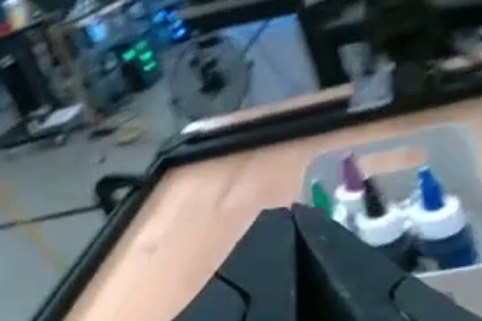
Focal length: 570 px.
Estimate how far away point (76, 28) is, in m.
5.062
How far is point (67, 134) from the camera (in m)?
4.853
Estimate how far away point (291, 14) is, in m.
1.206
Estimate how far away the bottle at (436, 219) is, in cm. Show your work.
Real size ~ 3.1 cm
Endpoints: (412, 228), (461, 210)
Size in pixels = sqrt((461 - 412)**2 + (228 - 210)**2) = 52 px
Distance from the camera = focal length * real size / size in pixels = 570 * 3.1 / 52 = 34.0 cm
